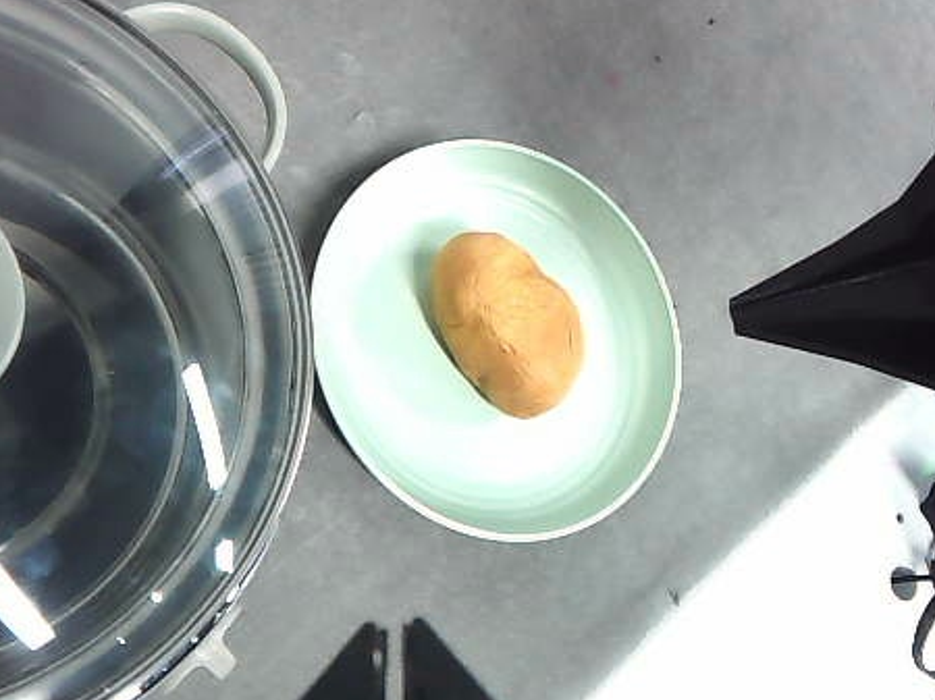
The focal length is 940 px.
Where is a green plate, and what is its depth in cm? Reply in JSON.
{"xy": [422, 424], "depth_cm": 46.9}
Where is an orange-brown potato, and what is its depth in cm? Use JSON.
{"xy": [505, 325], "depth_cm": 43.9}
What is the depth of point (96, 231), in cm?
37.6
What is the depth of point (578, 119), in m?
0.54
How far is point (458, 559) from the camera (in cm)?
46.3
